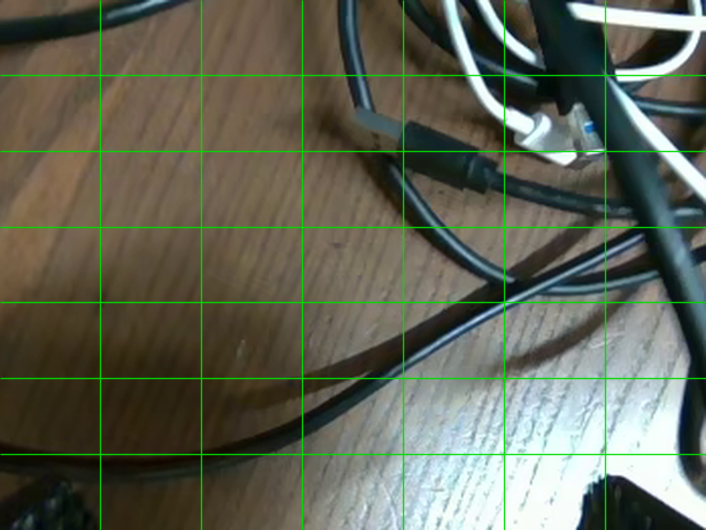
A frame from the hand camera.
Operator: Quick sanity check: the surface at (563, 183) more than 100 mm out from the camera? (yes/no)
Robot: yes
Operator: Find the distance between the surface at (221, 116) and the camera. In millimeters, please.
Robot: 168 mm
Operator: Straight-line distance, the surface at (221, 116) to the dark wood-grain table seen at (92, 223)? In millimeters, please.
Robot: 42 mm
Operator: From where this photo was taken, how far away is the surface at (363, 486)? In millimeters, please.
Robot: 162 mm
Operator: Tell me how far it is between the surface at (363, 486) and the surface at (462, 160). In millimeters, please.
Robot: 84 mm
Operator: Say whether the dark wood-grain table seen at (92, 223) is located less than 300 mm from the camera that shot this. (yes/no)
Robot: yes
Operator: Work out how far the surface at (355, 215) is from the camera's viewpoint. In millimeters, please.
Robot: 171 mm
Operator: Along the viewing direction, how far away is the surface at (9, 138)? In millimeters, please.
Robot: 159 mm
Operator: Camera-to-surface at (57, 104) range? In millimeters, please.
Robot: 162 mm
